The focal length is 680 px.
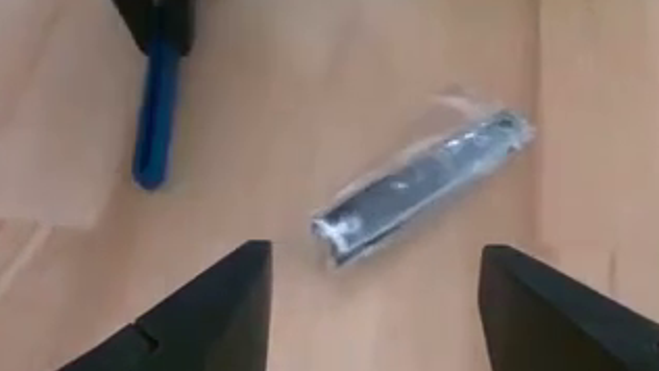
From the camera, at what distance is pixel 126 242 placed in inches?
8.35

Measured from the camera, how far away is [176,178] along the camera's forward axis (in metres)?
0.223

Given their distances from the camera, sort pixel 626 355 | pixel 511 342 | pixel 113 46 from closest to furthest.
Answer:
pixel 626 355, pixel 511 342, pixel 113 46

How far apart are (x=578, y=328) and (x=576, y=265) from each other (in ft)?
0.438

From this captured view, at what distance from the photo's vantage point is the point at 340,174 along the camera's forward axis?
22.1 cm

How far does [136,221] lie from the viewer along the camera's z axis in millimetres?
216

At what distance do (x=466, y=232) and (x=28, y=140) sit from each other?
15.2cm

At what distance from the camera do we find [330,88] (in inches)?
9.41

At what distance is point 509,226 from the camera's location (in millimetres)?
208

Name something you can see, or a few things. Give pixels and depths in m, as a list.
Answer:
- wrapped toiletry (422, 184): 0.208 m

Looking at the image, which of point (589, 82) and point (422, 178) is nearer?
point (422, 178)

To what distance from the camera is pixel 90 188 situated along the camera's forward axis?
0.223 metres

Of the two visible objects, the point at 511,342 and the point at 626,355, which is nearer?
the point at 626,355

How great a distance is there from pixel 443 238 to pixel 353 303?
3.4 centimetres

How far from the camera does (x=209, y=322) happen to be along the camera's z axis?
76 mm

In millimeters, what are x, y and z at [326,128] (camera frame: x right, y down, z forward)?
(-1, -20, 231)

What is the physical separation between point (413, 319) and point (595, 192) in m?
0.072

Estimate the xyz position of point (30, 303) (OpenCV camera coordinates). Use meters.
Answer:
(-0.089, 0.035, 0.203)
